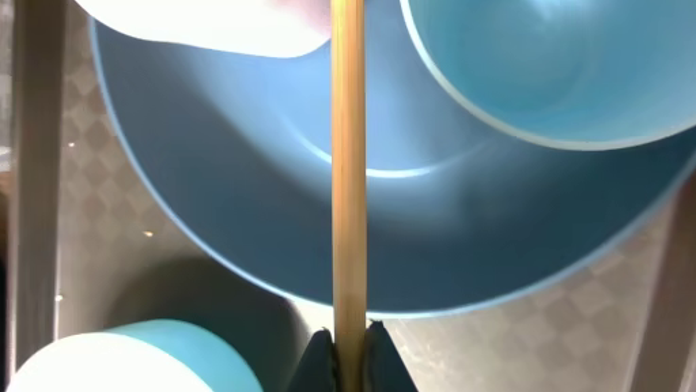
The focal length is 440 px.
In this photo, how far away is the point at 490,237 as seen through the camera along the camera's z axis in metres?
0.16

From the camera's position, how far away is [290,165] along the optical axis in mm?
191

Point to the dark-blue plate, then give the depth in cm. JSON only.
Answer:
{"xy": [249, 221], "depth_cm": 17.0}

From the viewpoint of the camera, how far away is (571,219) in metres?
0.14

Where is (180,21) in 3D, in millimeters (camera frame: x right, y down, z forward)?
(-40, -42, 105)

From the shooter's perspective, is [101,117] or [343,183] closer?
[343,183]

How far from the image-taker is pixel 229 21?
0.10m

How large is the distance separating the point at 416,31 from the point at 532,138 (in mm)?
32

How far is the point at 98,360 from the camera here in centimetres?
17.7

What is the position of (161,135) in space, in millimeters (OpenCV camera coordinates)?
(-71, -23, 165)

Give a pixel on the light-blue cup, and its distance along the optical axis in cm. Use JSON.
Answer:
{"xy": [560, 44], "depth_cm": 16.2}

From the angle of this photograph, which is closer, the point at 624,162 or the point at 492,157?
the point at 624,162

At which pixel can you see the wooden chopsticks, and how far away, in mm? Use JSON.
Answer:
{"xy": [350, 140], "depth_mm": 89}

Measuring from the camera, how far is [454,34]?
0.562 feet

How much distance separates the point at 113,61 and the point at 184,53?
0.099ft

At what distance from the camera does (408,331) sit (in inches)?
7.54

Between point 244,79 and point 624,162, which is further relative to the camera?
point 244,79

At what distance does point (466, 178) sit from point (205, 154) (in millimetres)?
104

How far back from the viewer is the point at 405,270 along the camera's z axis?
16.2cm

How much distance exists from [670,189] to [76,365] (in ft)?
0.72
